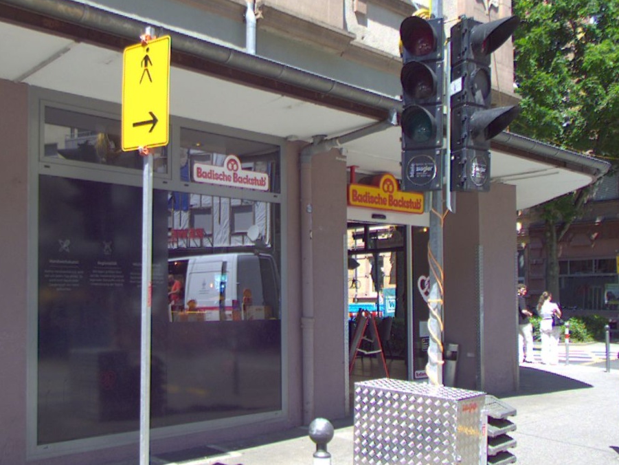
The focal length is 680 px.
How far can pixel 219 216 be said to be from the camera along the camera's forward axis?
24.3 ft

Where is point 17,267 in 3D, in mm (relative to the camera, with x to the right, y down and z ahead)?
(-2249, 256, 4985)

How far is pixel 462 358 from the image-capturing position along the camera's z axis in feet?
32.0

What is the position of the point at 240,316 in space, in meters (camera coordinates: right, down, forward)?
(-0.70, 0.81, 6.81)

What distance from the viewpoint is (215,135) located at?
720cm

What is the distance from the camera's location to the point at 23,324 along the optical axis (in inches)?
194

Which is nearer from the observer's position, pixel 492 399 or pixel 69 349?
pixel 69 349

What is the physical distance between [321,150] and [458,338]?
3.70m

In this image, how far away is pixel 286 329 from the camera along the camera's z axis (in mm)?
7002

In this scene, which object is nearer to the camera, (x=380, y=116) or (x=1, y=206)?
(x=380, y=116)

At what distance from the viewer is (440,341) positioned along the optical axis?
9.89 m

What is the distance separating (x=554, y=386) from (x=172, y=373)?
715 centimetres

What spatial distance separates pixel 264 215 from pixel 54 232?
235cm

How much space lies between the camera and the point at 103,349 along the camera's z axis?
17.9ft

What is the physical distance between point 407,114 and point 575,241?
29764 mm

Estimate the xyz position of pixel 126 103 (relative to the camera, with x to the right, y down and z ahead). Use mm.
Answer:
(-1049, -714, 3845)

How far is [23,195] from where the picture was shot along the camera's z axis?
5.03 metres

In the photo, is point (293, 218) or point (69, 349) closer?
point (69, 349)

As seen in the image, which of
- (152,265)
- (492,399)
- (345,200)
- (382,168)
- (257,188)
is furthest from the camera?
(152,265)

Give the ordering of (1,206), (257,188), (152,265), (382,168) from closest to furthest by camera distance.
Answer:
(382,168) < (1,206) < (257,188) < (152,265)

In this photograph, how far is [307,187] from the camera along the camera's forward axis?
7448 mm

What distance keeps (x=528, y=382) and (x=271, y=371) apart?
6225mm

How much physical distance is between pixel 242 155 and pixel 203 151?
0.98m
